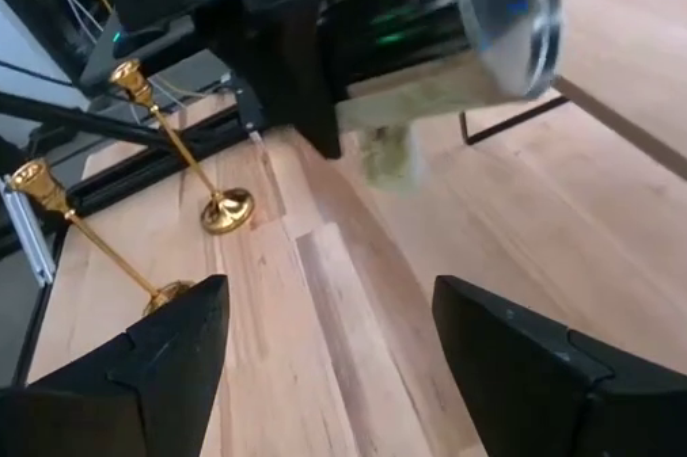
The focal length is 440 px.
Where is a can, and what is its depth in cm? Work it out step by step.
Location: (511, 26)
Opposite edges: (326, 61), (561, 22)
Size in the image = √((561 - 326)² + (61 - 22)²) = 238 px
Physical size ≈ 8.3 cm
Depth = focal length × physical size / size in the image = 440 × 8.3 / 238 = 15.3 cm
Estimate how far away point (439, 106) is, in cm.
16.4
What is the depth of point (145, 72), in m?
0.88
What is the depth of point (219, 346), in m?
0.10
